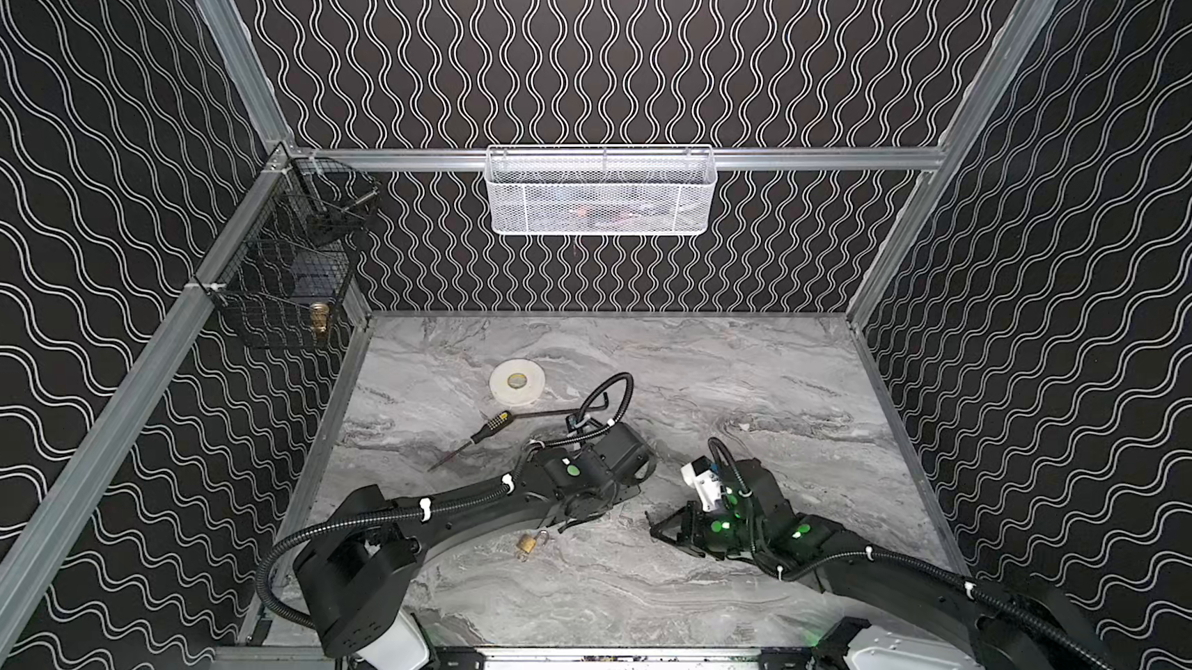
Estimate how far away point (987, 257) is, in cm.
85.0
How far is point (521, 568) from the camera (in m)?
0.86
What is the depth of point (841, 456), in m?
0.99
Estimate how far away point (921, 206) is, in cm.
100.3
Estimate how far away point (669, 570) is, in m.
0.86
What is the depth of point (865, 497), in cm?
95.5
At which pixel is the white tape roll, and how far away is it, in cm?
(518, 383), 108.6 cm
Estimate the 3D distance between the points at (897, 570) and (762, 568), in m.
0.16
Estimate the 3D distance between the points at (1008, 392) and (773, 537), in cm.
47.4
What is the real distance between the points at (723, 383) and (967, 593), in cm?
66.6
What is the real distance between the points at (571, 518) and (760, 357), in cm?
71.8
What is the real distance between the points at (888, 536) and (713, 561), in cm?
31.1
